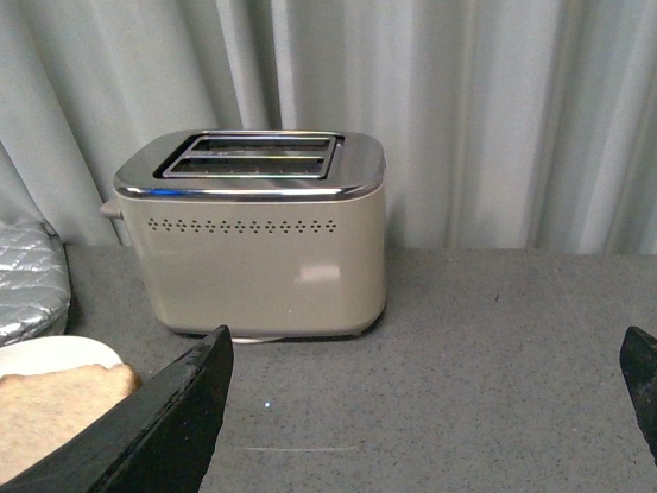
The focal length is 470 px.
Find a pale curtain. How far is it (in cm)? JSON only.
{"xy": [531, 84], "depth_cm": 54.3}
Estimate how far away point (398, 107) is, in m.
0.58
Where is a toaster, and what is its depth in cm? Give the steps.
Pixel: (253, 232)
Opposite edges: (130, 235), (384, 235)
Span in the image = 384 - 130 = 254 px
True span ≈ 23.8 cm
Depth = focal length × true span / span in the image = 470 × 23.8 / 254 = 44.0 cm
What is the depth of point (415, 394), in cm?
44.2
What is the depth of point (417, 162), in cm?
61.0
